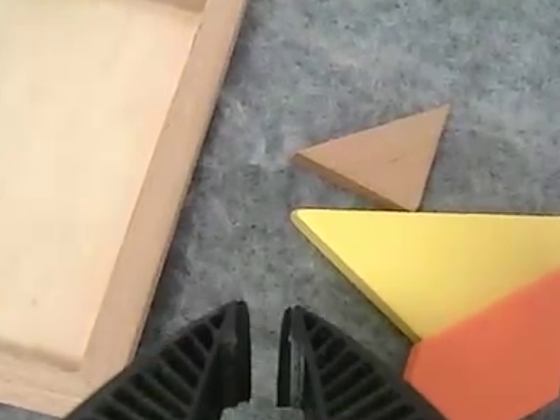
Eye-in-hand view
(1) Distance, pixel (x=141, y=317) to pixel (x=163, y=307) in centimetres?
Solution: 1.0
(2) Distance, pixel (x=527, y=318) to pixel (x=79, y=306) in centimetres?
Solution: 10.7
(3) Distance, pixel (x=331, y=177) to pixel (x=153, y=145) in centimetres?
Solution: 4.7
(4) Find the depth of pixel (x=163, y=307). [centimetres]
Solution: 15.9
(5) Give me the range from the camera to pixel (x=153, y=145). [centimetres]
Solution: 16.9
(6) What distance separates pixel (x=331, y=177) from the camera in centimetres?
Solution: 16.9
